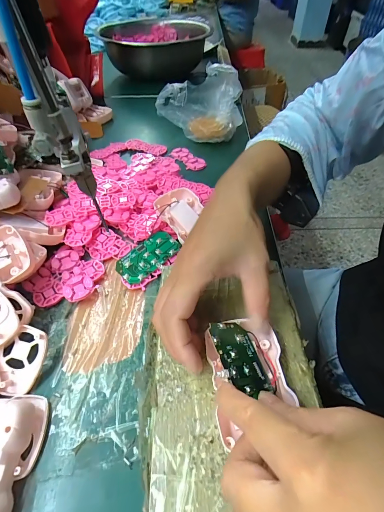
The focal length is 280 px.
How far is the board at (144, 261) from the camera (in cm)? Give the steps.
Endpoints: (123, 280), (176, 240)
True size ≈ 7.6 cm
Size in the image = √((176 - 123)² + (280 - 240)²) = 66 px
Distance = focal length × true size / size in the image = 280 × 7.6 / 66 = 32.2 cm
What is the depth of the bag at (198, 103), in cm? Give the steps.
Endpoints: (155, 100), (237, 100)
True size ≈ 14.5 cm
Size in the image = 237 - 155 = 82 px
Distance = focal length × true size / size in the image = 280 × 14.5 / 82 = 49.5 cm
